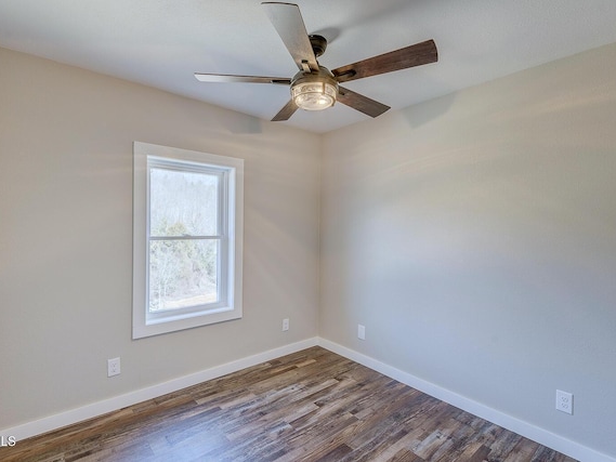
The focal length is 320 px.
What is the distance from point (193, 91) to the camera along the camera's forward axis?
256 centimetres

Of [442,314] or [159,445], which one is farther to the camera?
[442,314]

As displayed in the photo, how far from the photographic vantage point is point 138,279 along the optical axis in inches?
96.1

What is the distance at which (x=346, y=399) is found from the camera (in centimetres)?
257

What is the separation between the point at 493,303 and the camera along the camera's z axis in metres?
2.33

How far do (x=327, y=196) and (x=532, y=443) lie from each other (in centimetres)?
265

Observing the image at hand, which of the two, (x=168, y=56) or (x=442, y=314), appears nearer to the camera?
(x=168, y=56)

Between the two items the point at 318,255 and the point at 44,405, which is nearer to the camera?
the point at 44,405

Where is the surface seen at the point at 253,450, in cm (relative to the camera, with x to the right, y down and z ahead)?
(-33, 136, 198)

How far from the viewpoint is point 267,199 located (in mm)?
3249

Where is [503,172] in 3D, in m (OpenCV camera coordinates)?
(1.39, -0.42, 2.29)

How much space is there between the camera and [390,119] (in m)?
2.99

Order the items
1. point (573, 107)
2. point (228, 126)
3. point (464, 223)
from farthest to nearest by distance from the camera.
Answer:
point (228, 126) > point (464, 223) > point (573, 107)

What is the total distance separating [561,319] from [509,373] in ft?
1.73

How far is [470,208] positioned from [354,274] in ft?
4.30

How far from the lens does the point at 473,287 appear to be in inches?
95.9

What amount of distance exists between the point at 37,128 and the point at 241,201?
1540mm

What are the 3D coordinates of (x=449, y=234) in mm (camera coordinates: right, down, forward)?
(1138, 26, 2580)

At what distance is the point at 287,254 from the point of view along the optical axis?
3.42 metres

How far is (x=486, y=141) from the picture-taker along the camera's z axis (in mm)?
2369

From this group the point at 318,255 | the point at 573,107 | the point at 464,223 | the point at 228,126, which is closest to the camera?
the point at 573,107

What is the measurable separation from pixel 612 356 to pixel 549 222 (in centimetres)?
83

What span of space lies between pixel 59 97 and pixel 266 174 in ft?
5.58
